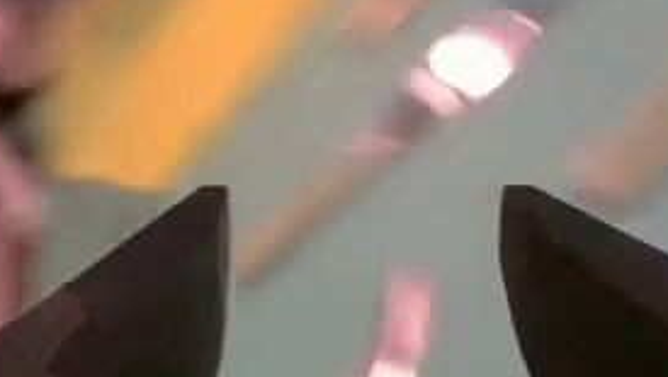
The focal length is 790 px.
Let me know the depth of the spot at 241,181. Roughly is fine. 19 in
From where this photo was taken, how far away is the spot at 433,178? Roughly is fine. 14 in
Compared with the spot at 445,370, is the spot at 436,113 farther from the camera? yes
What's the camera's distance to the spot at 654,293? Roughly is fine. 3 in
